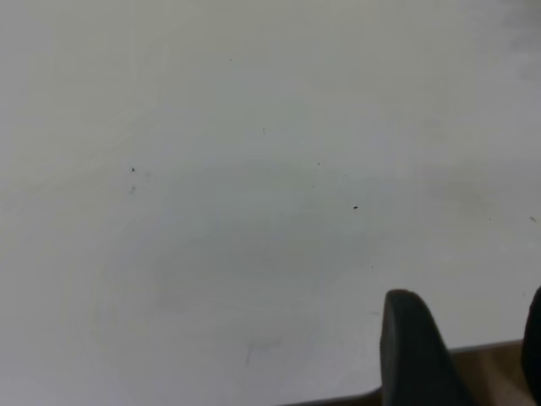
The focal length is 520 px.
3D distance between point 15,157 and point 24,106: 59mm
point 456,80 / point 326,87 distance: 132mm
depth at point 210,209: 466mm
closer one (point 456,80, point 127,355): point 127,355
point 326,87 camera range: 527mm
